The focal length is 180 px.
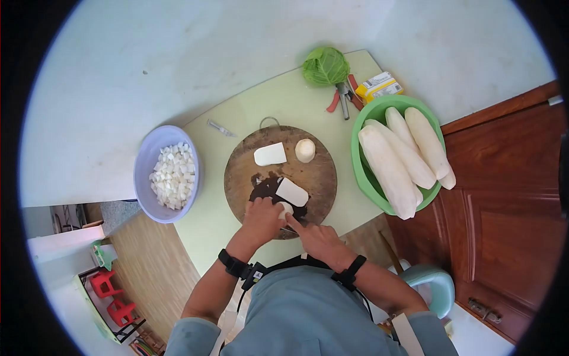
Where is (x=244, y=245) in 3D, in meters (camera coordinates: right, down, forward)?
(-0.102, 0.135, 0.325)

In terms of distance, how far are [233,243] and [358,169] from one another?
34.1cm

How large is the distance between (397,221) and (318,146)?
905mm

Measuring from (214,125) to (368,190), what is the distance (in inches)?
20.47

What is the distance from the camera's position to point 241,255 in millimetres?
315

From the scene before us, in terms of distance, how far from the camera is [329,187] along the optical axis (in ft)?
1.710

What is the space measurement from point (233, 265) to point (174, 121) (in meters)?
0.504

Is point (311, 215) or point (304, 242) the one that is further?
point (311, 215)

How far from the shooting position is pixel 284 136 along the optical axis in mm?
524

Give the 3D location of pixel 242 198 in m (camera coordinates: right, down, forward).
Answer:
(-0.160, 0.065, 0.518)

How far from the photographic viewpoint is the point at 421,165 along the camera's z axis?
383mm

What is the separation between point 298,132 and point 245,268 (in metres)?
0.390

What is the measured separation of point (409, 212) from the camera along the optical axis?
377 mm

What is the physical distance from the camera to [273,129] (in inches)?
20.72

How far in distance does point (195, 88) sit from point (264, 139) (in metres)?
0.268

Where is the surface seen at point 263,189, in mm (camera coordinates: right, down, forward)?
(-98, 40, 522)

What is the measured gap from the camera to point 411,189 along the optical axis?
0.381m

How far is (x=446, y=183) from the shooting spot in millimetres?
382

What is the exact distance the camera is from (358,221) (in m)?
0.556

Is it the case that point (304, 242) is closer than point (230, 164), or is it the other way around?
point (304, 242)
